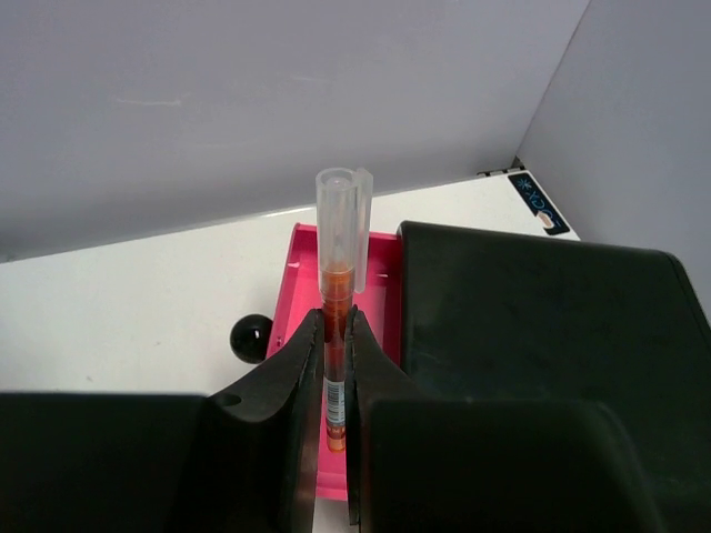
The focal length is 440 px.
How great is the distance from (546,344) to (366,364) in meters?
0.183

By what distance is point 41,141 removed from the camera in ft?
1.341

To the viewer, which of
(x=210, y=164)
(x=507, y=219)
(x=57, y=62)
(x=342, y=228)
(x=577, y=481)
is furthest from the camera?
(x=507, y=219)

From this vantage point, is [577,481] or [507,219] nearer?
[577,481]

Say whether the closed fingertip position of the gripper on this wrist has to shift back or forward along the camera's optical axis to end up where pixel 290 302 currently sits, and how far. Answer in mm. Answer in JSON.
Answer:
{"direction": "forward", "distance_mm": 123}

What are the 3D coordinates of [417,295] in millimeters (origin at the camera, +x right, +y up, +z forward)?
(36, -13, 256)

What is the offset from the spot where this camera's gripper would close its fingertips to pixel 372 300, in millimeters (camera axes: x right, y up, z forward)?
(18, -3, 164)

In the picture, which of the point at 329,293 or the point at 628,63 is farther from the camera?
the point at 628,63

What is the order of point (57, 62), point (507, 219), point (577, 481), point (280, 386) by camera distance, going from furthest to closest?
point (507, 219) > point (57, 62) > point (280, 386) > point (577, 481)

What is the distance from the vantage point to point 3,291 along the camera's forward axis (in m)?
0.437

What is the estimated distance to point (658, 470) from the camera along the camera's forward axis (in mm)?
210

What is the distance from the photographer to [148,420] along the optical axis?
32mm

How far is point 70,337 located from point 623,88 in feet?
2.037

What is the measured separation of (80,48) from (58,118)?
0.243 feet

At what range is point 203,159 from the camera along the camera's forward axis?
48.4cm

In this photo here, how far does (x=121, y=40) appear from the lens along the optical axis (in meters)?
0.363

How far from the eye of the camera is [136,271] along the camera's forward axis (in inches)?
18.29

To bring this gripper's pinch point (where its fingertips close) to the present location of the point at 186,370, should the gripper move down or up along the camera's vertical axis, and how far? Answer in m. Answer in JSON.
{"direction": "down", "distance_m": 0.075}

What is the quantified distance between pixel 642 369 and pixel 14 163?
1.791 feet

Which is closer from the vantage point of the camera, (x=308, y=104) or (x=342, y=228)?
(x=342, y=228)

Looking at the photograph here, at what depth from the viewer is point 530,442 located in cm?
3.2

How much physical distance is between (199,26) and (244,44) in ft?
0.137

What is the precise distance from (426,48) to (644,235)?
1.029ft

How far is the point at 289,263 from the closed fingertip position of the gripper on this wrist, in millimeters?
139

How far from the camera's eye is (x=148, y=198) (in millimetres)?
500

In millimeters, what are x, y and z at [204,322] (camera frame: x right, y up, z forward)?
(-152, -50, 438)

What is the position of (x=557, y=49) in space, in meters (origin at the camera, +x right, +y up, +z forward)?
(0.242, 0.269, 0.517)
